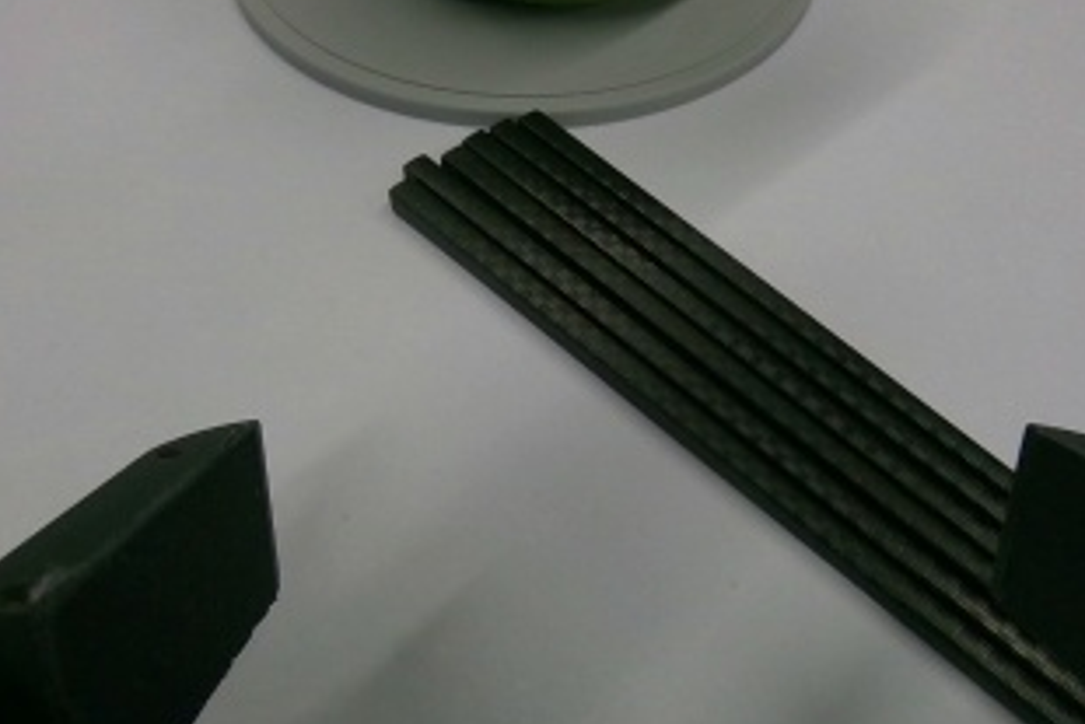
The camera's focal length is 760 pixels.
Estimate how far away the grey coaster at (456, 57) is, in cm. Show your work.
Real size ~ 11.7 cm
Edge pixels: (278, 50), (771, 50)
Size in pixels = 771 - 278 = 493 px
Depth = focal length * real size / size in pixels = 760 * 11.7 / 493 = 18.0 cm
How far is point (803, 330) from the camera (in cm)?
14.1
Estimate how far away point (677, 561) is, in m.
0.122
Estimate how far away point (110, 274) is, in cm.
14.8
